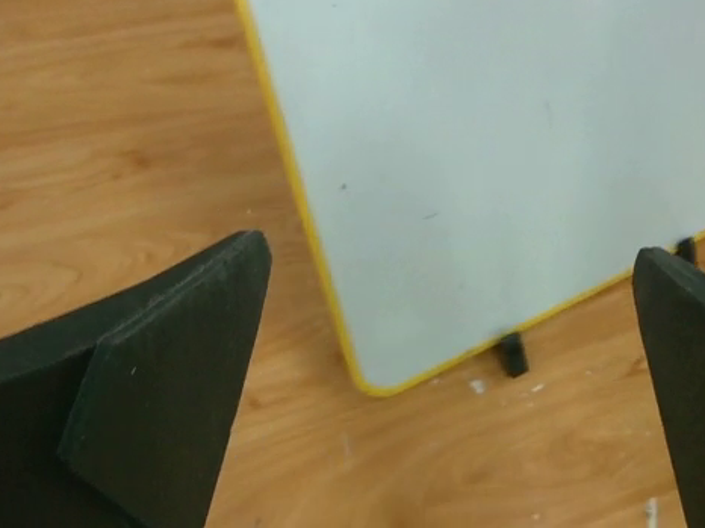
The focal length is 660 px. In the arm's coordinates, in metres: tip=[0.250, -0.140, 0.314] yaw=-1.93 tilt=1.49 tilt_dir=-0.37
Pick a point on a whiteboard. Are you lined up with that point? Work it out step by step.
Whiteboard: at (504, 20)
Spot straight below the gripper: (385, 487)
Offset right in the picture ≈ 0.039 m
Offset up in the picture ≈ 0.203 m
Picture right, in the arm's axes = (cos(yaw), sin(yaw)) = (cos(-1.93), sin(-1.93)) = (-0.352, -0.936)
Picture up, in the arm's axes = (-sin(yaw), cos(yaw)) = (0.936, -0.352)
Move = offset right × picture right + offset up × picture up = 0.039 × (-0.352, -0.936) + 0.203 × (0.936, -0.352) = (0.176, -0.108) m
Goal = tip + move = (0.250, -0.140) + (0.176, -0.108) = (0.426, -0.248) m
Distance to move = √(0.176² + (-0.108)²) = 0.206 m
Lined up (within 0.02 m)? 0.206 ≥ 0.02, so no
